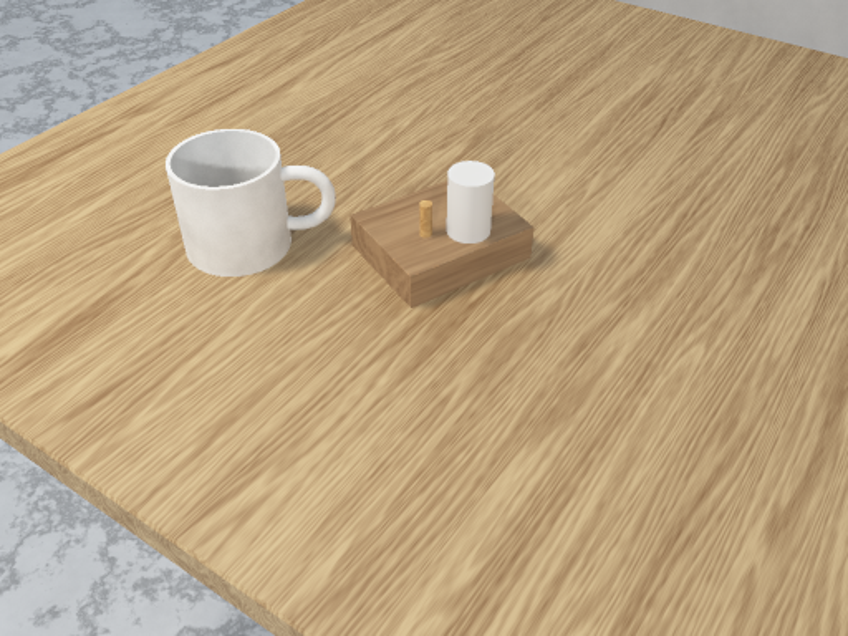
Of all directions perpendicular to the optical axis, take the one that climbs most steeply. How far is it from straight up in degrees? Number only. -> 43
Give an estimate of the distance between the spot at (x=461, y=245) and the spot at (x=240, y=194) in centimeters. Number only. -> 15.5
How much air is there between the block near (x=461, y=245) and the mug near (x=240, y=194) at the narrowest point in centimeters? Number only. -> 1.3
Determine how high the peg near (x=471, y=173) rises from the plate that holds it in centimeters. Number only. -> 4.8
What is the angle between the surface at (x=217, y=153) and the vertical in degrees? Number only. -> 0
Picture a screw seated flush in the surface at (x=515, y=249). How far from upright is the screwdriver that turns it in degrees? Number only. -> 90
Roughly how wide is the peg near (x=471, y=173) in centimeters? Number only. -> 3.2
